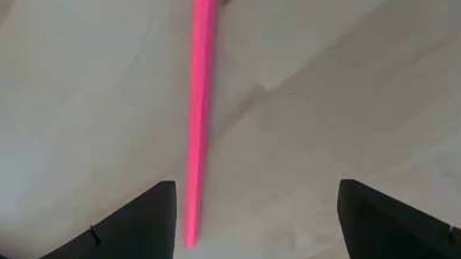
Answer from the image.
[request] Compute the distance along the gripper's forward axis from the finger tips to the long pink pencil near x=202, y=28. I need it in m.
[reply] 0.047 m
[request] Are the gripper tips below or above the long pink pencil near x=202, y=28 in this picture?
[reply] below
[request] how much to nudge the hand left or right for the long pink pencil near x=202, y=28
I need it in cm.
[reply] 1.8 cm to the left
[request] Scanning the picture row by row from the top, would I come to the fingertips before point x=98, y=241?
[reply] yes
